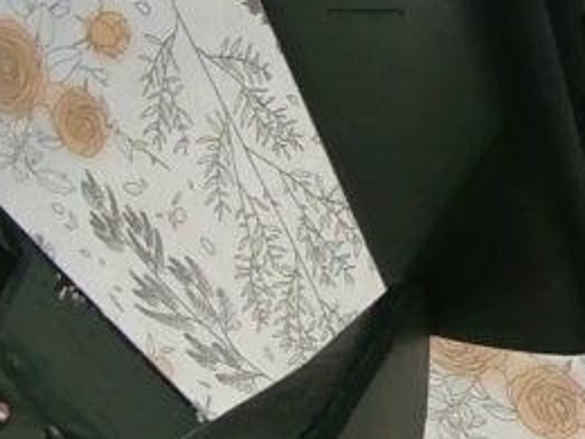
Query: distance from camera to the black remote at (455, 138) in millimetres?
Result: roughly 123 millimeters
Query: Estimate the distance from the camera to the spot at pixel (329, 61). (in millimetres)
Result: roughly 124 millimeters
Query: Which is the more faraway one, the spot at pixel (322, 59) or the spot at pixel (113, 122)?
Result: the spot at pixel (113, 122)
